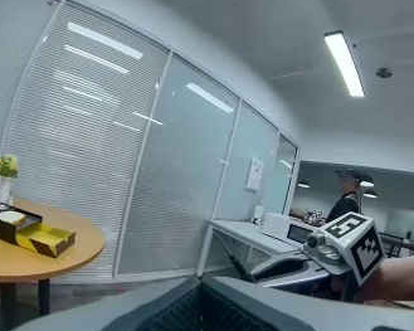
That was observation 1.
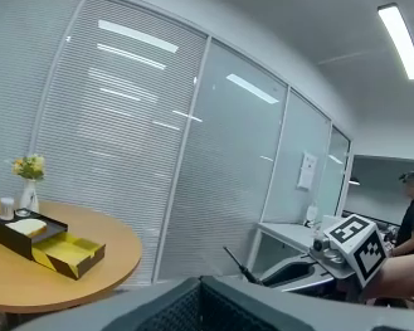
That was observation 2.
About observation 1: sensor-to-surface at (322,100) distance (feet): 12.1
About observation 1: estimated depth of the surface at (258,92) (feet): 9.1
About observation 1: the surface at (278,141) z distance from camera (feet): 10.6
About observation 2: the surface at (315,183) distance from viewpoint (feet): 8.4
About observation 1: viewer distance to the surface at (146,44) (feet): 5.3
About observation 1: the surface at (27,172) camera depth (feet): 3.5
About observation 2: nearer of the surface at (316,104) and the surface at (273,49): surface at (273,49)
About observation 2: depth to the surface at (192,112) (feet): 5.2
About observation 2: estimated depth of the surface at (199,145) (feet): 5.3
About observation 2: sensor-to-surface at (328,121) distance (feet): 8.5
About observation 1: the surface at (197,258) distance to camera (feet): 7.3
